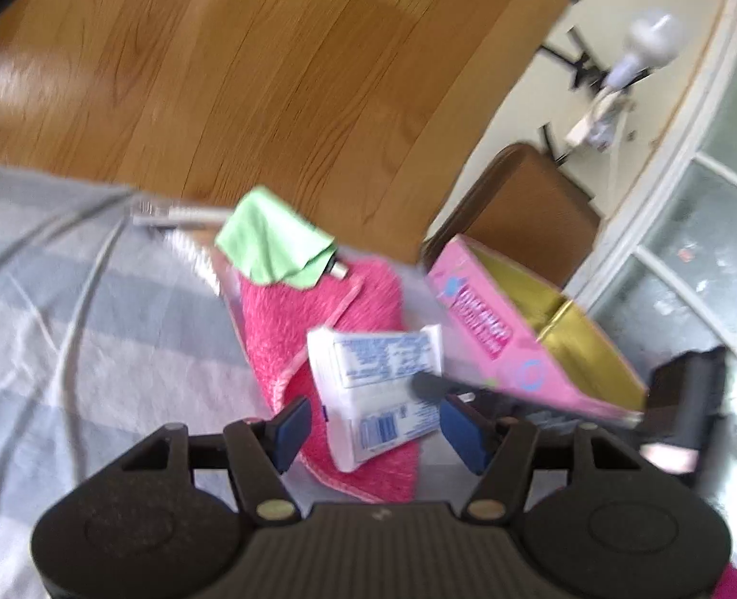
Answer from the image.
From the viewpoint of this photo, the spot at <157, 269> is 231mm away.
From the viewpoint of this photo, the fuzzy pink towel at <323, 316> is 214mm away.
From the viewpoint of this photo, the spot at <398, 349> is 217mm away.
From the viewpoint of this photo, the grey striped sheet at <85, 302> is 170mm away.
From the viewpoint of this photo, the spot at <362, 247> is 512mm away.
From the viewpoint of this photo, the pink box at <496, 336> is 336mm away.
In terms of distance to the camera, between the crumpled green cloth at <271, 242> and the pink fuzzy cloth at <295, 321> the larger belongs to the crumpled green cloth.
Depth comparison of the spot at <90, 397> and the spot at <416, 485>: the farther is the spot at <416, 485>.
